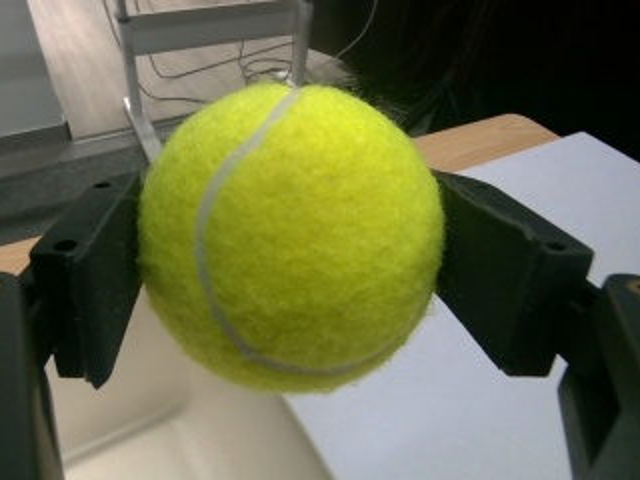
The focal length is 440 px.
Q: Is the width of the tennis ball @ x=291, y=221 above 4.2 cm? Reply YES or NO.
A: YES
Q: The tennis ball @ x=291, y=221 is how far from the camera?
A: Around 8.4 cm.
